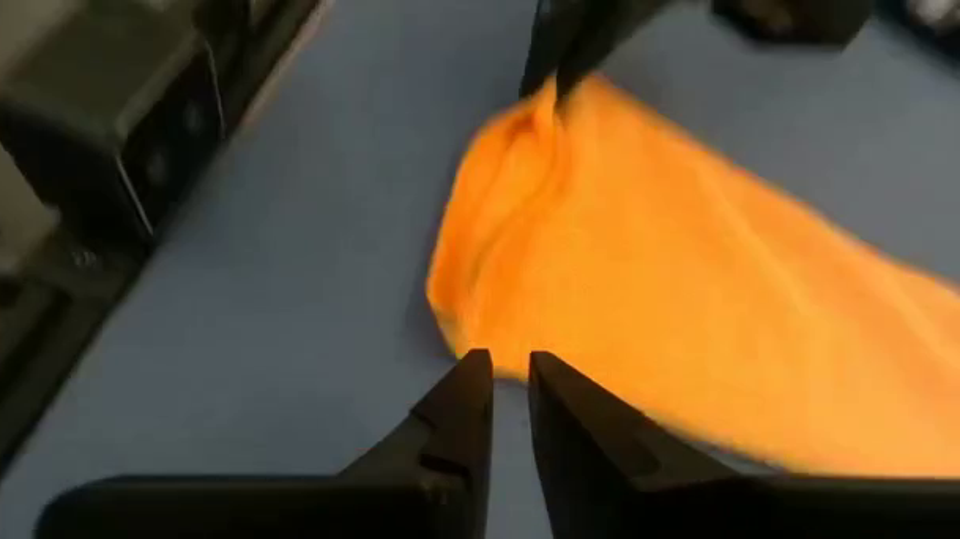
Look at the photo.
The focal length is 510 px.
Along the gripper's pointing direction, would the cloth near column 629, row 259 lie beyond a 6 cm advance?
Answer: Yes
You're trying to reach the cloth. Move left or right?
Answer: Right
